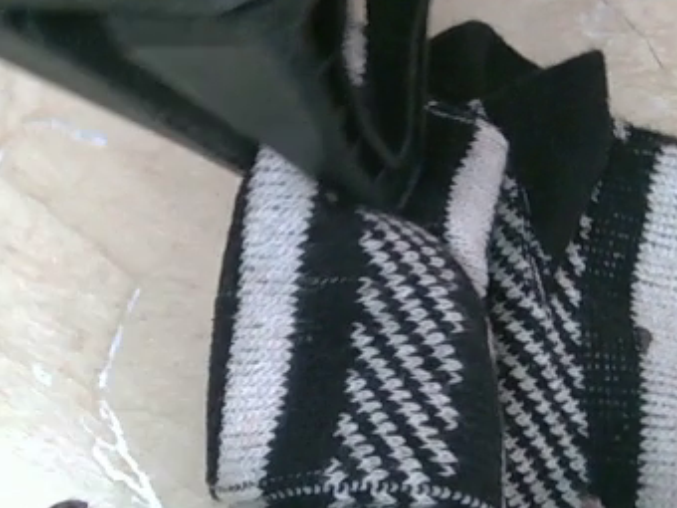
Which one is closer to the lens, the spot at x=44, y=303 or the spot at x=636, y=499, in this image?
It's the spot at x=636, y=499.

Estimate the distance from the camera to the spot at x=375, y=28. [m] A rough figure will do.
Roughly 0.13 m from the viewpoint.

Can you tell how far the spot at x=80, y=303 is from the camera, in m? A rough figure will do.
0.16 m or so.

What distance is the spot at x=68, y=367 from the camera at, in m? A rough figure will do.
Maybe 0.16 m.

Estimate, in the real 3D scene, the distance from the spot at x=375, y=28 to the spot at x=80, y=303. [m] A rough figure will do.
0.08 m or so.

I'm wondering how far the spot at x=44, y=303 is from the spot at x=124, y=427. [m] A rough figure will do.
Around 0.03 m.

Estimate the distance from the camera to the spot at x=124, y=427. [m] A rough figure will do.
About 0.15 m.

